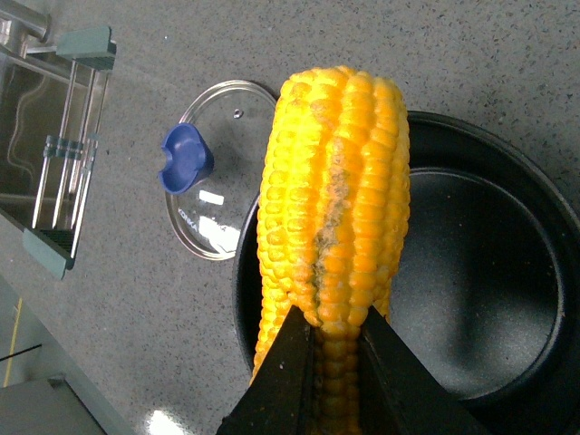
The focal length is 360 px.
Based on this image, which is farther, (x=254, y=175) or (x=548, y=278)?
(x=254, y=175)

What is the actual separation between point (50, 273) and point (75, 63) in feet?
1.14

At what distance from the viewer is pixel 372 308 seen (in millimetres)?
90

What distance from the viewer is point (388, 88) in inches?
3.69

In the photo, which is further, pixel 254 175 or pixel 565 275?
pixel 254 175

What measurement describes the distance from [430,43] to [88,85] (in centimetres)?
53.1

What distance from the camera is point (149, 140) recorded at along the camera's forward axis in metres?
0.44

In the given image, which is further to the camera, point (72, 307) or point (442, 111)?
point (72, 307)

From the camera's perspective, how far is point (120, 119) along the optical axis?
485 mm

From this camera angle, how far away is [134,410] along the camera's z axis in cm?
41.3

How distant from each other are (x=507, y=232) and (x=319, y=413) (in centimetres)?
16.8

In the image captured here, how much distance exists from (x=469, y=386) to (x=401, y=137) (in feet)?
0.60

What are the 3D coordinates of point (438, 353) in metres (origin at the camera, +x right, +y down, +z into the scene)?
(0.090, 0.081, 0.219)

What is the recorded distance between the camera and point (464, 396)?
209mm

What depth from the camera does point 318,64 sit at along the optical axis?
29.2cm

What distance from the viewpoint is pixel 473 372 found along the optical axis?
20.7cm

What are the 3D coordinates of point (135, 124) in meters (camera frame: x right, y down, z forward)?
(-0.199, -0.125, 0.461)

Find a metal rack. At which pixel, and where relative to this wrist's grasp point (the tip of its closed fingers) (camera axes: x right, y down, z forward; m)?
(54, 154), offset (-0.396, -0.133, 0.488)

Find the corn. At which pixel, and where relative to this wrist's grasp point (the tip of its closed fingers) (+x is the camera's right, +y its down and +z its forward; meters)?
(335, 209), offset (0.003, -0.025, -0.015)

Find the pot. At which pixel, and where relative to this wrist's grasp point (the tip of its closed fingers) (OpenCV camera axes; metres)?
(507, 271), offset (0.114, 0.005, 0.100)
